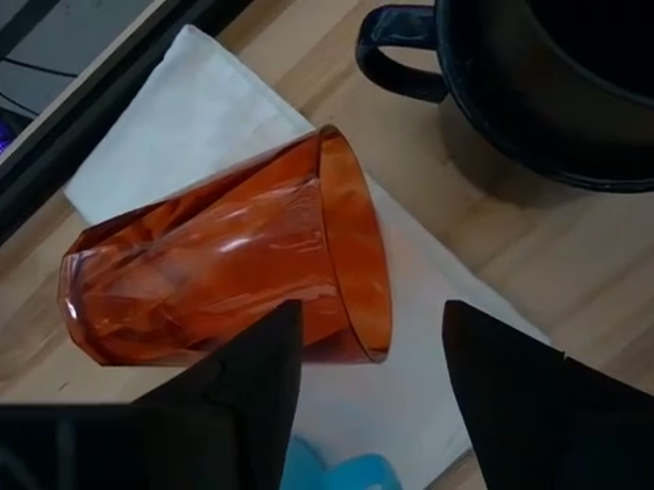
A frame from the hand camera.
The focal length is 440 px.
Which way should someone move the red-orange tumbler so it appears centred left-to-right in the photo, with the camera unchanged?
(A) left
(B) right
B
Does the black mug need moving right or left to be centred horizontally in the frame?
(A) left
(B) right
A
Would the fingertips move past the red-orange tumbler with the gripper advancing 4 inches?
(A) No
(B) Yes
B
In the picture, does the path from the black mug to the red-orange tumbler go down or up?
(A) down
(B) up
A
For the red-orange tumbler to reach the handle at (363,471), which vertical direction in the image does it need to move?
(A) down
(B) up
A
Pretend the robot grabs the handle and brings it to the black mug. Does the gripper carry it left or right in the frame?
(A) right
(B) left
A
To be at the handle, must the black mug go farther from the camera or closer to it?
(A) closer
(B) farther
B
